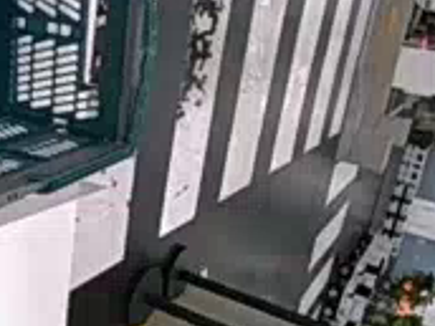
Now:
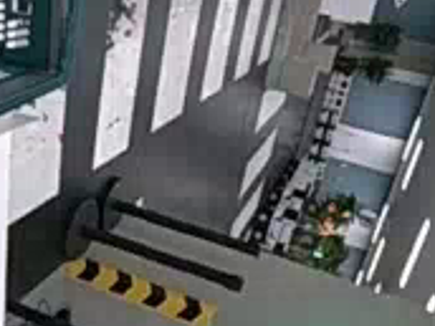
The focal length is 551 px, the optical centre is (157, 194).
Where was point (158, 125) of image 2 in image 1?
[225, 194]
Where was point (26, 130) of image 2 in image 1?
[93, 197]
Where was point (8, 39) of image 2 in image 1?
[78, 109]
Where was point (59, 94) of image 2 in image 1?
[127, 163]
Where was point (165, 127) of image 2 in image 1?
[233, 197]
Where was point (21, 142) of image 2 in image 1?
[88, 207]
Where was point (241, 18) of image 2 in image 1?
[312, 92]
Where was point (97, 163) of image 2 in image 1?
[163, 230]
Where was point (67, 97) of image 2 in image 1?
[135, 164]
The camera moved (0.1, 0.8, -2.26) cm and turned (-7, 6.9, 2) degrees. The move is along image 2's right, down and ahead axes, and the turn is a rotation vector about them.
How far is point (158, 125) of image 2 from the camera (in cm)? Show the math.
Match in image 1: (225, 194)
Lens distortion: small
With the camera's turn undone = (225, 194) rotated by (7, -6.9, -2) degrees = (157, 125)
Disparity in x = 157 - 158 = -1 px, too small to triangulate
Estimated depth ≈ 351.6 cm
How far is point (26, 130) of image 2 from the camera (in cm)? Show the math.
Match in image 1: (93, 197)
Lens distortion: small
With the camera's turn undone = (93, 197) rotated by (7, -6.9, -2) degrees = (23, 132)
Disparity in x = 23 - 26 = -3 px, too small to triangulate
Estimated depth ≈ 214.2 cm
